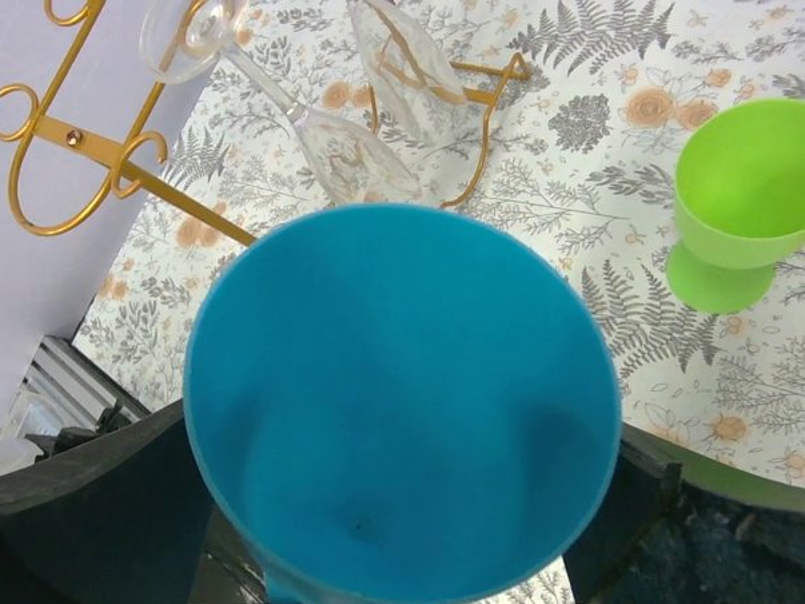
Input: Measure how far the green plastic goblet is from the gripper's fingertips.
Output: 12.1 inches.
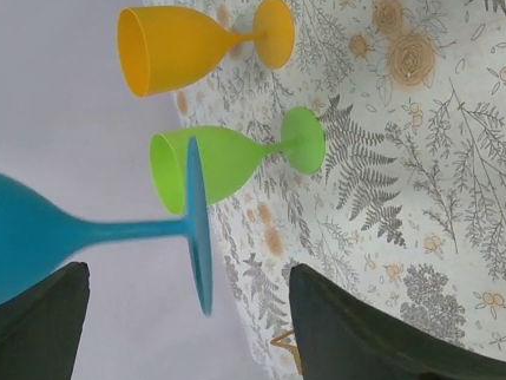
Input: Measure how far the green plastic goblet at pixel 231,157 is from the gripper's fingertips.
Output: 11.7 inches.
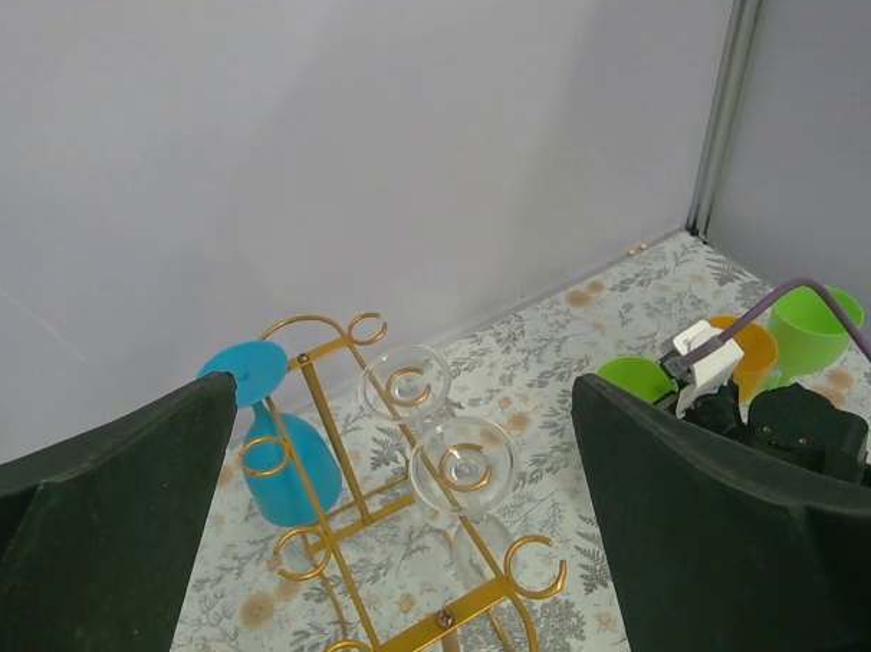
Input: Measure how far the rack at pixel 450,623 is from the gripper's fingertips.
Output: 8.2 inches.
